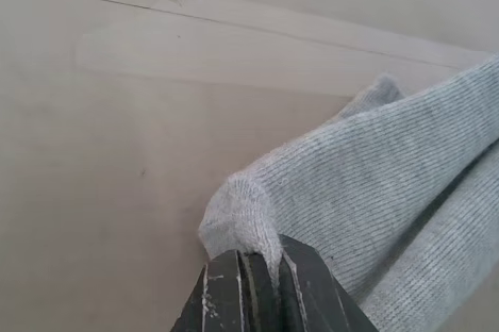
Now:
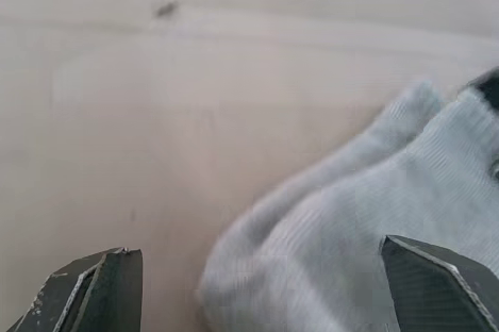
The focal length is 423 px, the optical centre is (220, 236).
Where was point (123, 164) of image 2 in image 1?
[136, 127]
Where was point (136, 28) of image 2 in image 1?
[148, 6]
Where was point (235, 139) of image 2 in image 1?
[230, 115]
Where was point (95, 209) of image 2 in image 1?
[113, 162]
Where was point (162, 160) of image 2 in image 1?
[168, 126]
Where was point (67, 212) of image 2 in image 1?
[90, 163]
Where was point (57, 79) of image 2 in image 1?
[80, 47]
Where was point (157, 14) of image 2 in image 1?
out of view
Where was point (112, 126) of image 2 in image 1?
[126, 93]
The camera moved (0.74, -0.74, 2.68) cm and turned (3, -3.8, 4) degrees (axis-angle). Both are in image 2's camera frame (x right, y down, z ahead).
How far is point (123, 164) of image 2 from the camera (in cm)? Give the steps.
Match in image 1: (136, 127)
Lens distortion: small
Corrected for the turn = (136, 127) rotated by (-3, 3.8, -4) degrees = (159, 156)
Shift in x = 159 - 123 = 36 px
Pixels from centre = 159 - 220 = -61 px
Depth = (focal length * move right - pixels from centre * move ahead) / shift = (423 * 0.74 - (-61) * 2.68) / 36 = (313.02 - (-163.48)) / 36 = 476.5 / 36 = 13.2 cm
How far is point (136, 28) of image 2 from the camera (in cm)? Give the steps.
Match in image 1: (148, 6)
Lens distortion: small
Corrected for the turn = (148, 6) rotated by (-3, 3.8, -4) degrees = (164, 40)
Shift in x = 164 - 136 = 28 px
Pixels from centre = 164 - 220 = -56 px
Depth = (focal length * move right - pixels from centre * move ahead) / shift = (423 * 0.74 - (-56) * 2.68) / 28 = (313.02 - (-150.08)) / 28 = 463.1 / 28 = 16.5 cm
